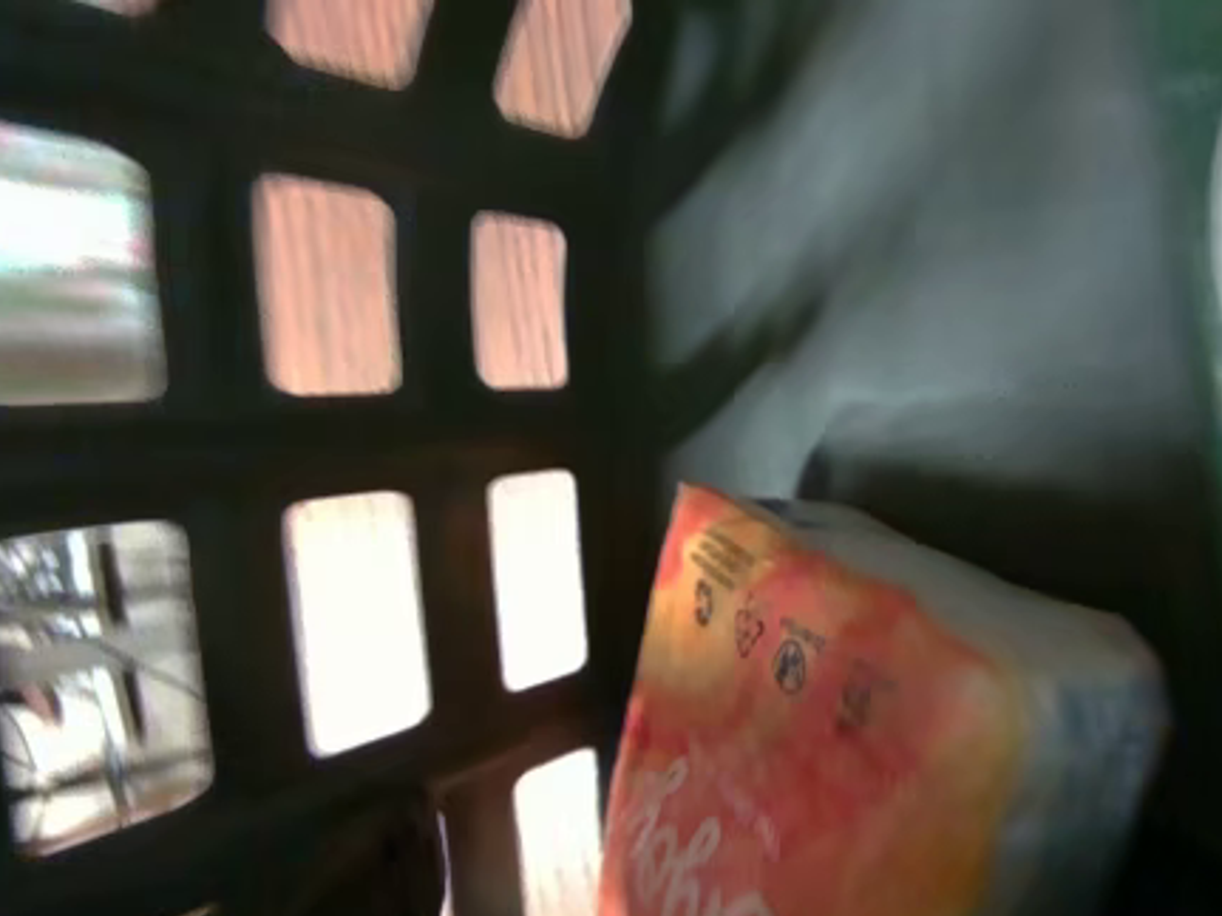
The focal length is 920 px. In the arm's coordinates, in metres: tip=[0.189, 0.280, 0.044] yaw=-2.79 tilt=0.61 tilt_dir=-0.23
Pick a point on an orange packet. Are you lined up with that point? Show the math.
Orange packet: pixel (820, 767)
Spot straight below the gripper: (731, 838)
Offset right in the image ≈ 0.015 m
Offset up in the image ≈ 0.015 m
Image right, in the arm's axes = (cos(yaw), sin(yaw)) = (cos(-2.79), sin(-2.79)) = (-0.939, -0.344)
Image up, in the arm's axes = (-sin(yaw), cos(yaw)) = (0.344, -0.939)
Move = offset right × image right + offset up × image up = 0.015 × (-0.939, -0.344) + 0.015 × (0.344, -0.939) = (-0.009, -0.019) m
Goal = tip + move = (0.189, 0.280) + (-0.009, -0.019) = (0.180, 0.261) m
Distance to move = √((-0.009)² + (-0.019)²) = 0.021 m
Lined up (within 0.02 m)? 0.021 ≥ 0.02, so no
